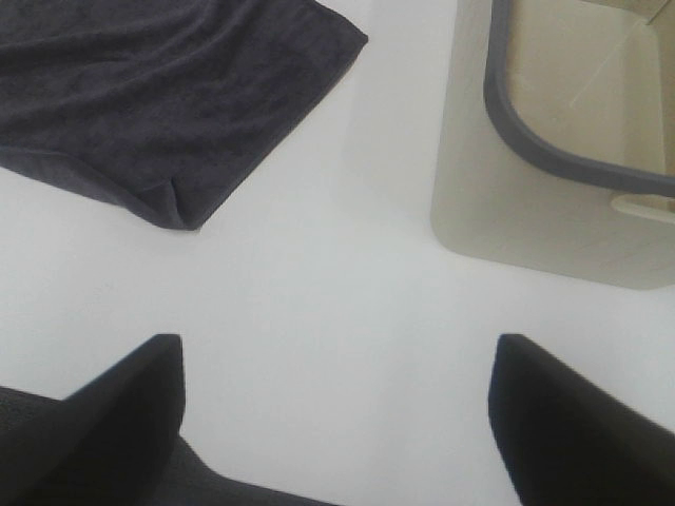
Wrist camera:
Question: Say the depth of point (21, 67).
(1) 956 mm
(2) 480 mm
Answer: (2)

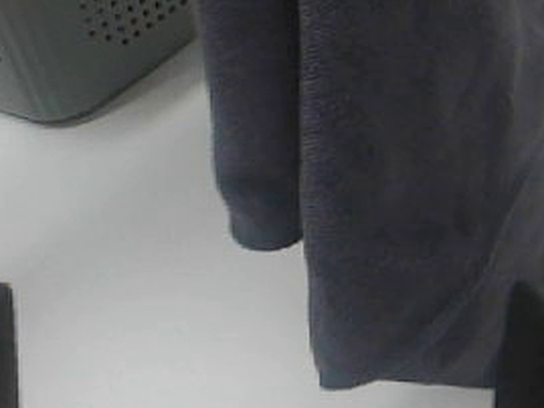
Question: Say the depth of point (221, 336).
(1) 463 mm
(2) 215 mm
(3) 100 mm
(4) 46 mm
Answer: (1)

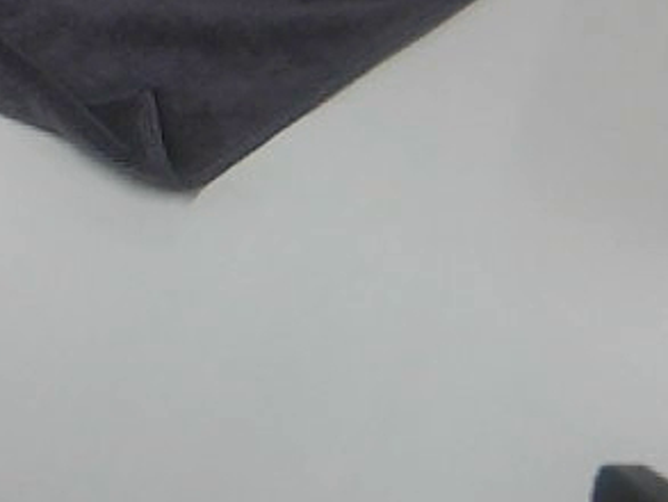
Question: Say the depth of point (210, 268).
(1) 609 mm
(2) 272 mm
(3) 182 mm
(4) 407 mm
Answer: (4)

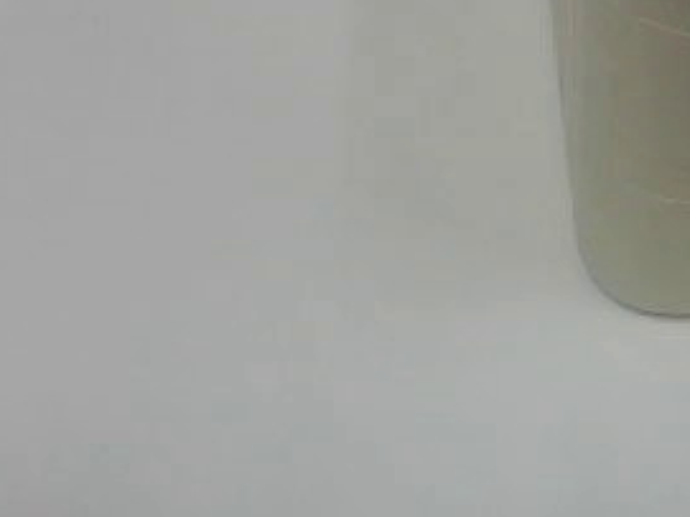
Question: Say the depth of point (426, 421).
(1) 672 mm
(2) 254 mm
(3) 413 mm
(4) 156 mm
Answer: (3)

